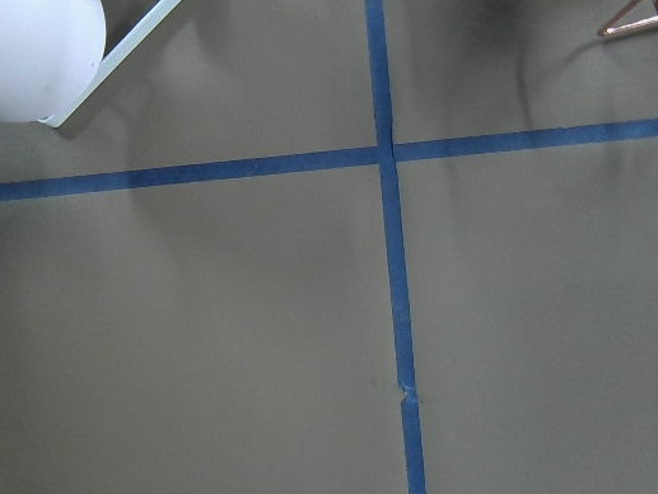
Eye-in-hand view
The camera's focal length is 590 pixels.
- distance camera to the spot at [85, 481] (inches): 13.2
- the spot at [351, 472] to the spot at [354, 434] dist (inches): 0.9
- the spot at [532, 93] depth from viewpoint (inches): 13.1
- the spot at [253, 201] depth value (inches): 13.1
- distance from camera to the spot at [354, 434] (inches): 13.1
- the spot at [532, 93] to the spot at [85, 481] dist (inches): 13.2
